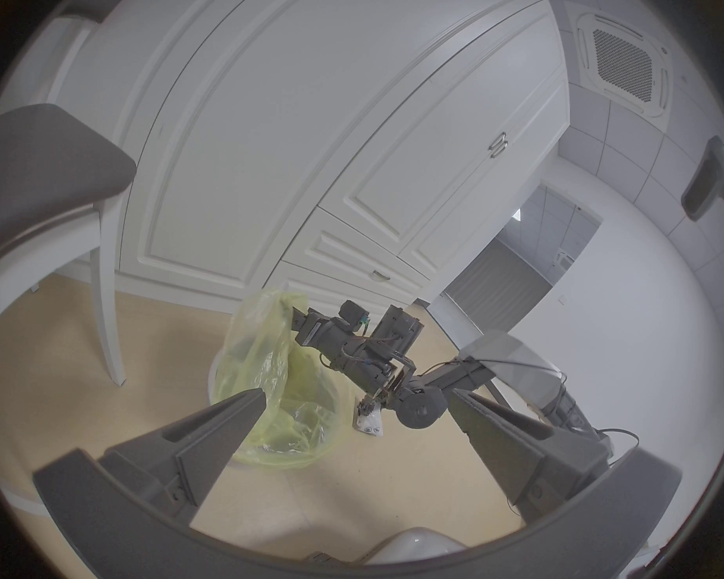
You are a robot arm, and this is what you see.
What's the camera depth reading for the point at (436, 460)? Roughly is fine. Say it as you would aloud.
sixty-seven centimetres
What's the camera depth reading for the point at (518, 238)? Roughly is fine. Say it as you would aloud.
four hundred ninety-five centimetres
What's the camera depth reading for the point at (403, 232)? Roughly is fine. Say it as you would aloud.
seventy-one centimetres
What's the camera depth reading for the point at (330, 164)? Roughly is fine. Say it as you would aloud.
forty-two centimetres
